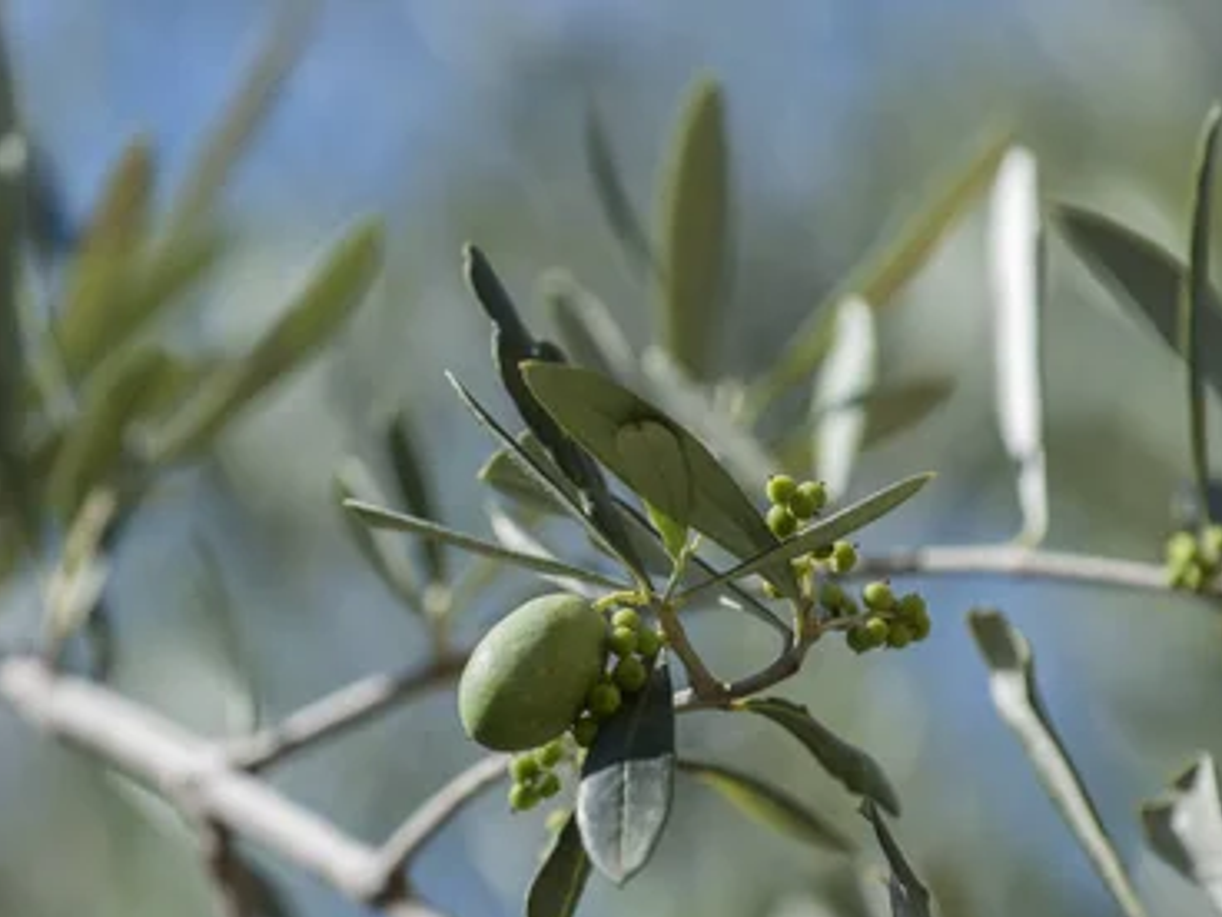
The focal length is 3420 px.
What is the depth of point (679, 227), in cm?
48.0
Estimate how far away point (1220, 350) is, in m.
0.411
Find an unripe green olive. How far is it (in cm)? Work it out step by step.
Position in the image: (532, 672)
Endpoints: (476, 742), (589, 603)
Apparent size = sqrt((589 - 476)^2 + (742 - 603)^2) = 179 px
Physical size ≈ 1.8 cm
Depth = focal length * physical size / apparent size = 3420 * 1.8 / 179 = 34.4 cm
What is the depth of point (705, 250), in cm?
48.2
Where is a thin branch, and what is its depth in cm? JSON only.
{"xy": [1213, 593], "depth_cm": 41.0}
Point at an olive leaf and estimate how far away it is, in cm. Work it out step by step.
Position in the image: (1200, 307)
Endpoints: (1200, 516), (1213, 107)
Apparent size = sqrt((1213 - 1200)^2 + (516 - 107)^2) = 409 px
Physical size ≈ 4.7 cm
Depth = focal length * physical size / apparent size = 3420 * 4.7 / 409 = 39.3 cm
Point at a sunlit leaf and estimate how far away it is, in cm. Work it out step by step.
Position in the image: (1021, 330)
Endpoints: (1011, 151), (1027, 543)
Apparent size = sqrt((1027 - 1011)^2 + (543 - 151)^2) = 392 px
Physical size ≈ 5.1 cm
Depth = focal length * physical size / apparent size = 3420 * 5.1 / 392 = 44.5 cm
